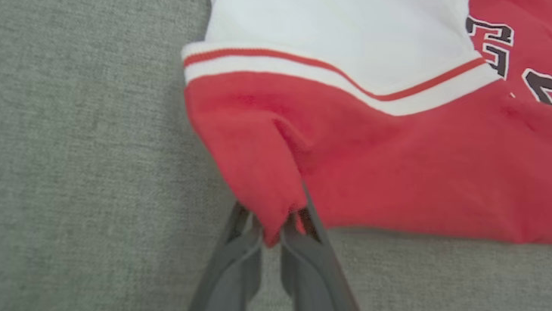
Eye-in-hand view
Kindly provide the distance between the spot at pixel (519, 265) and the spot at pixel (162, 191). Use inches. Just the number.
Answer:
5.9
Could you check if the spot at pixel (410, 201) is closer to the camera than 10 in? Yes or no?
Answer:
Yes
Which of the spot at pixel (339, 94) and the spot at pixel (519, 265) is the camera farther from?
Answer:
spot at pixel (519, 265)
